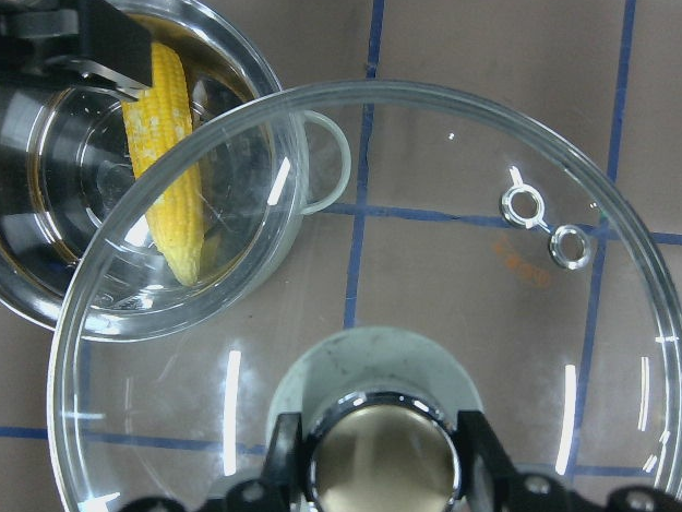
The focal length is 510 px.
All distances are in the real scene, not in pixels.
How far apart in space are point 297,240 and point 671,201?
35.8 cm

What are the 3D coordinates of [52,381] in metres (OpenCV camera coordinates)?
(-0.111, 0.048, 0.195)

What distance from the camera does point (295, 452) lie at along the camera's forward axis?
13.7 centimetres

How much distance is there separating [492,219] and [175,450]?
0.364 metres

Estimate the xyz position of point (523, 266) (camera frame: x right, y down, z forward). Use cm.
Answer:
(17.2, 1.0, 48.1)

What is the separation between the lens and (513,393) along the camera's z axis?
0.489m

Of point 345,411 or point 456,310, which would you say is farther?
point 456,310

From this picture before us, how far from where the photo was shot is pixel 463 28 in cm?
46.2

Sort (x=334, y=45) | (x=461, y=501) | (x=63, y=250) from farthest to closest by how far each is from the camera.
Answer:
(x=334, y=45)
(x=63, y=250)
(x=461, y=501)

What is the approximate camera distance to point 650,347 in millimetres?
491

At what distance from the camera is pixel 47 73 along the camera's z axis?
226 mm

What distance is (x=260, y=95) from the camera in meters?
0.340

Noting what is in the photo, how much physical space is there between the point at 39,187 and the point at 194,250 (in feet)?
0.501

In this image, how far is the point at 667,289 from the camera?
20.1cm

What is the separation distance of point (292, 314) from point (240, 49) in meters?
0.239

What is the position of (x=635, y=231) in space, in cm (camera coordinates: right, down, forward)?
(11.6, -0.9, 20.0)

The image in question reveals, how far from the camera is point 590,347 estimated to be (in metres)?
0.489

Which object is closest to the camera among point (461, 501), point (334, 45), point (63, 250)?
point (461, 501)

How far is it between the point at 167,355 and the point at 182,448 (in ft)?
0.286

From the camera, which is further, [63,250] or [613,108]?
[613,108]

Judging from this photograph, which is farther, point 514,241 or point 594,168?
point 514,241

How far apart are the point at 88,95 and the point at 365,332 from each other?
14.00 inches

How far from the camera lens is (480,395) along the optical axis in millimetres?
488
